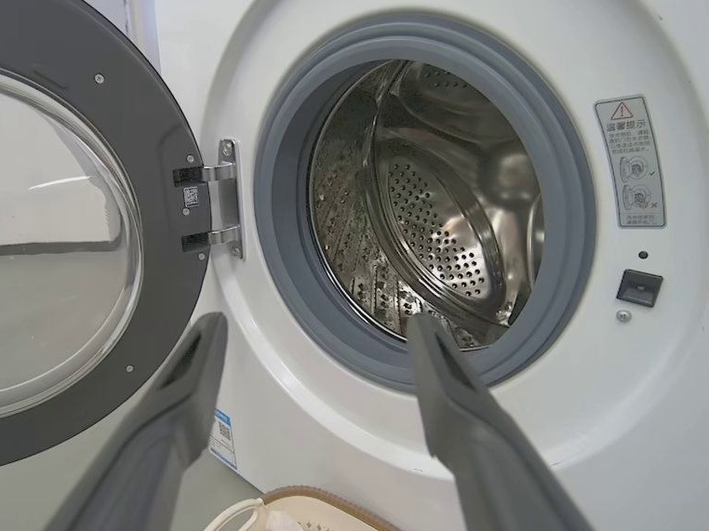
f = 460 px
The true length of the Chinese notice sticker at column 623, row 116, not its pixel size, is 86 mm.
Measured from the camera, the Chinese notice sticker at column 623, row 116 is 287 mm away.
